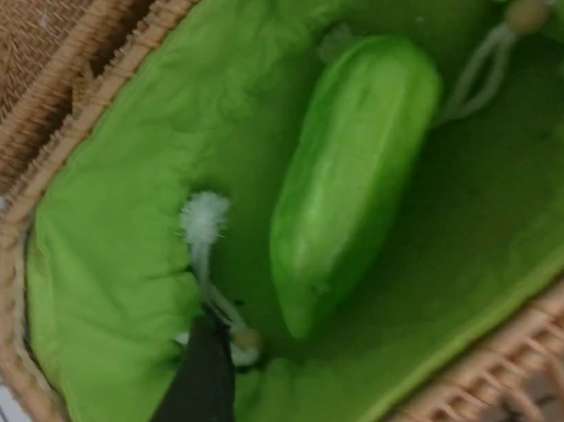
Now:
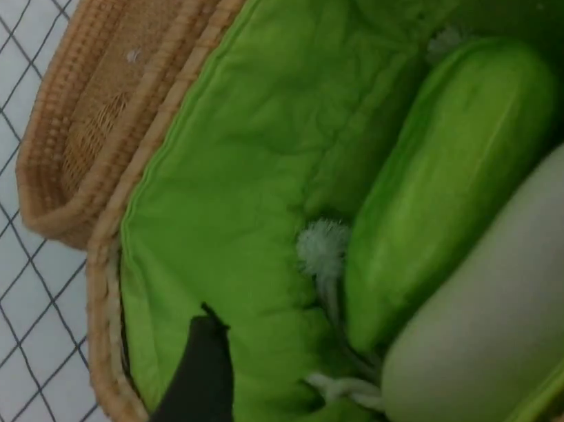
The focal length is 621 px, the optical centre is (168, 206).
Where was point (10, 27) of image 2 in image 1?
out of view
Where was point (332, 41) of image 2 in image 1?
[241, 33]
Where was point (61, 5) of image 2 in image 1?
out of view
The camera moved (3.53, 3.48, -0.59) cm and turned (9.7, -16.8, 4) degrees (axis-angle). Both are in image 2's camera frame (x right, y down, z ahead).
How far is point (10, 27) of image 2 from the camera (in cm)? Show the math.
Same point in image 1: out of view, so can't triangulate
Depth by eye ≈ 50.7 cm
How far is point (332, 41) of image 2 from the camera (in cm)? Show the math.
Same point in image 1: (241, 33)
Lens distortion: small
With the camera's turn undone = (241, 33) rotated by (-9.7, 16.8, -4) degrees = (423, 122)
Parallax in x = 423 − 332 = 91 px
Pixels from centre = 423 − 168 = 255 px
Depth = (focal length × move right − pixels from centre × move ahead) / parallax = (621 × 3.53 − 255 × (-0.59)) / 91 = (2192.13 − (-150.45)) / 91 = 2342.58 / 91 = 25.7 cm
